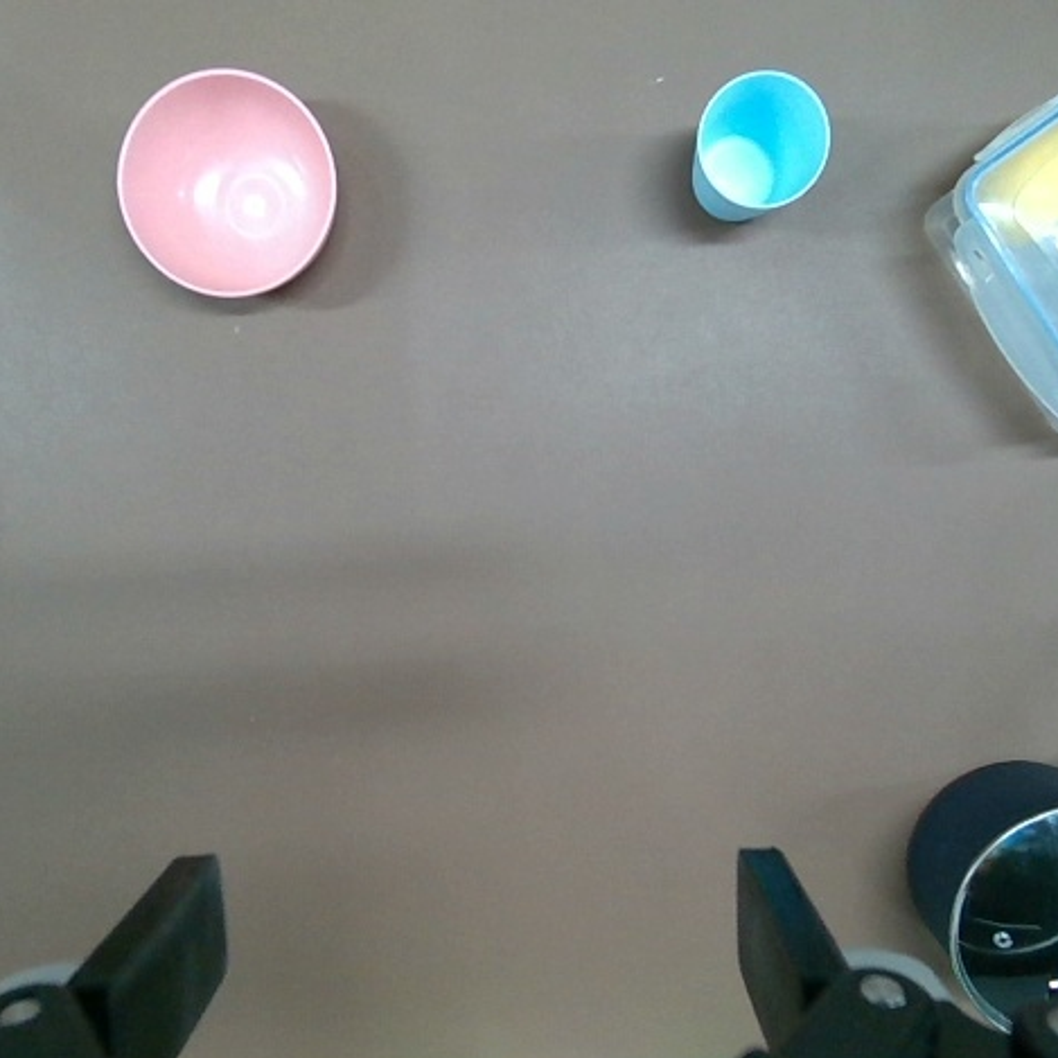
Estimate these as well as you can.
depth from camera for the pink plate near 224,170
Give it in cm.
57cm
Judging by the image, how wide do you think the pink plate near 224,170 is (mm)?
132mm
